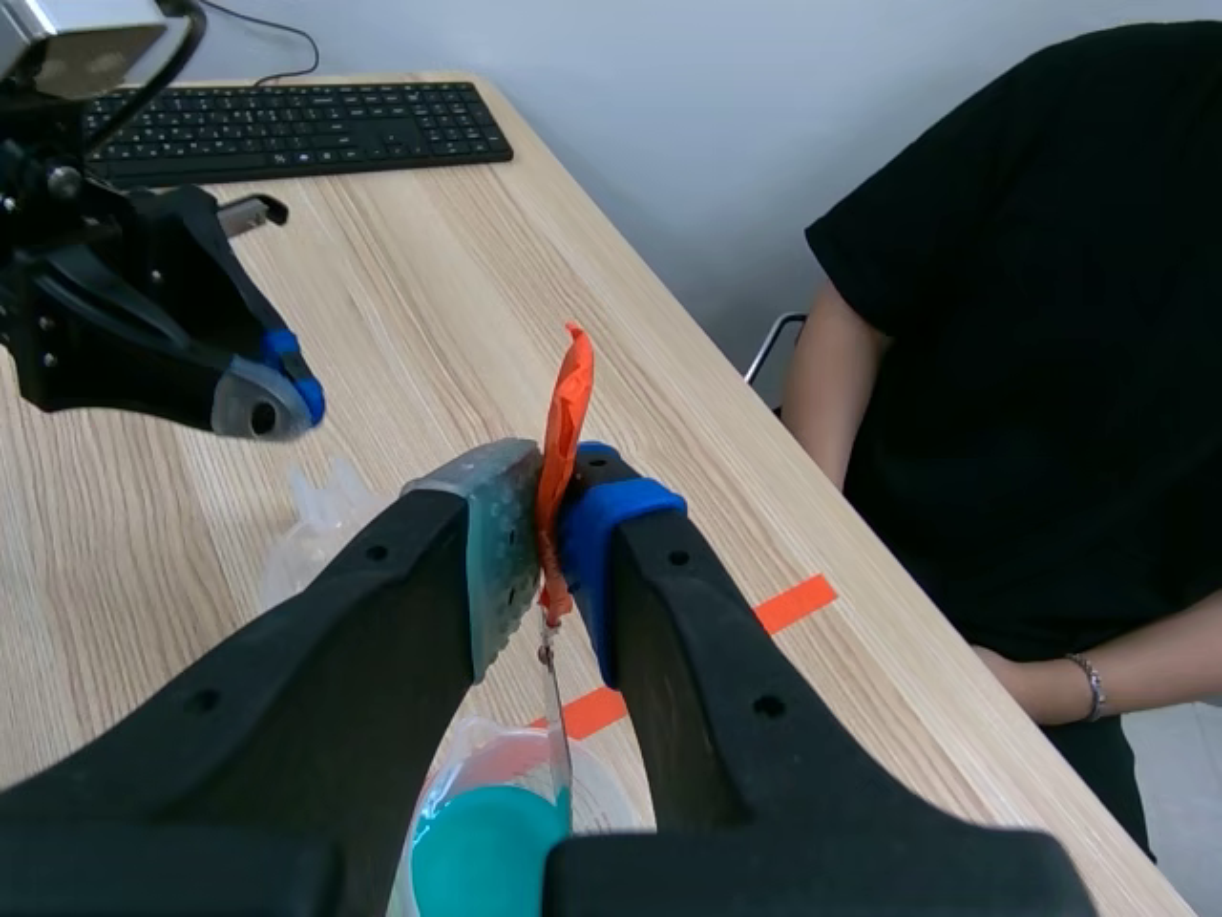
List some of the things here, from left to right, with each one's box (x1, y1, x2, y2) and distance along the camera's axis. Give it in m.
1. black keyboard: [84, 82, 514, 187], 0.605 m
2. clear plastic cup: [388, 718, 643, 917], 0.314 m
3. orange tape strip: [531, 575, 836, 739], 0.414 m

